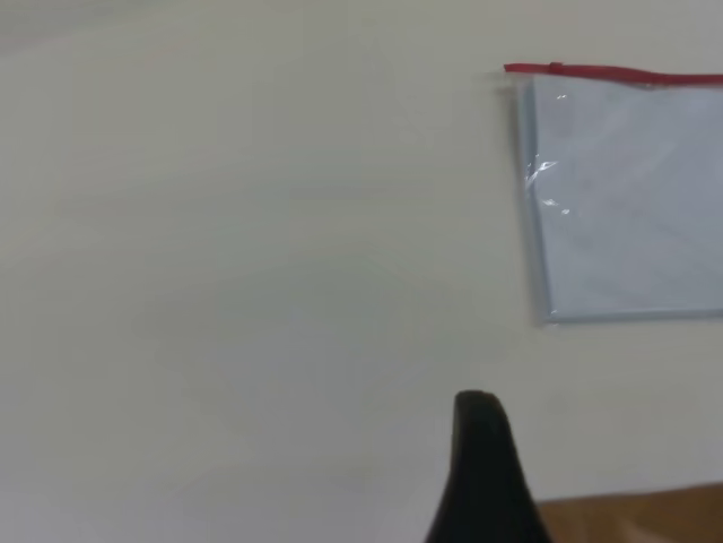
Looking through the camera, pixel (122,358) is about forty-eight centimetres away.
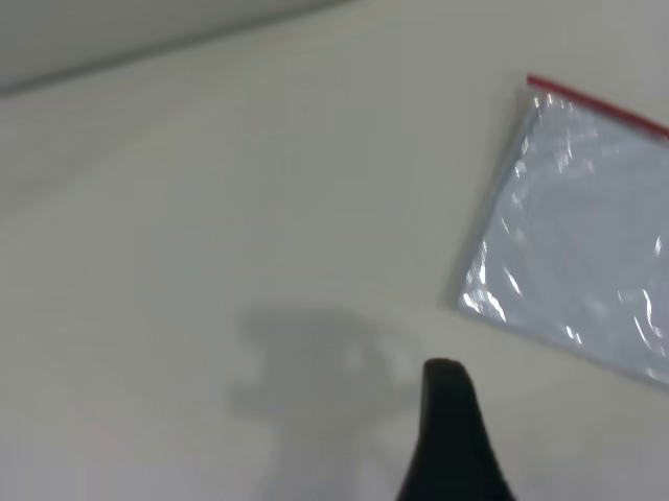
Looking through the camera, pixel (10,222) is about fifty-seven centimetres away.
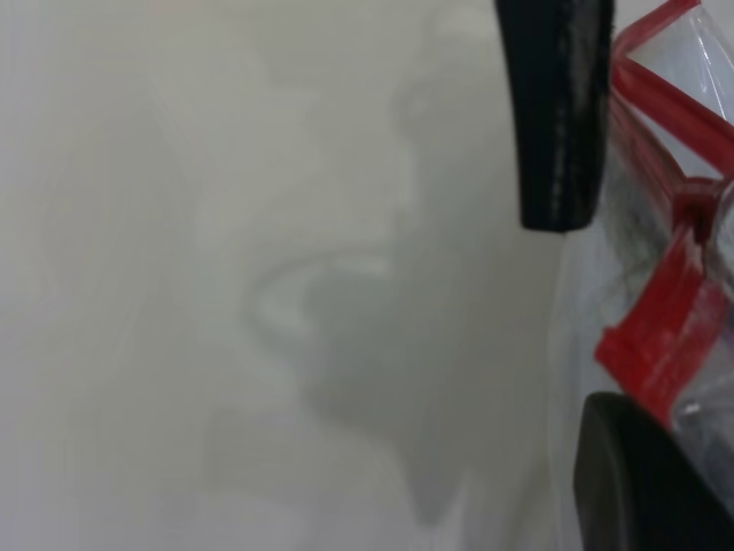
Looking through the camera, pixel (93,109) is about thirty-one centimetres away.
